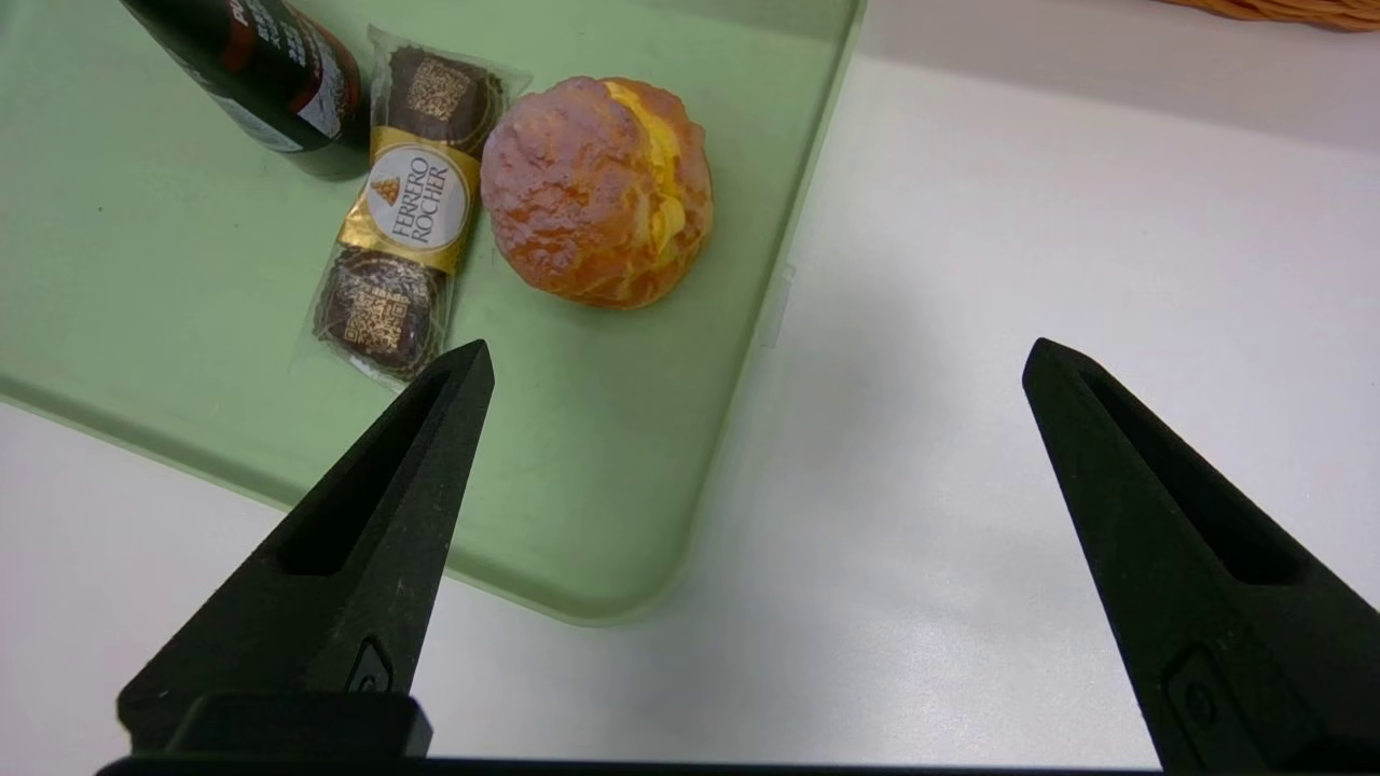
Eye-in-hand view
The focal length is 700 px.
Give me the width of the snack @ column 596, row 184, please.
=> 73 millimeters.
whats closer to the camera the snack @ column 596, row 184 or the green tray @ column 169, row 227
=> The snack.
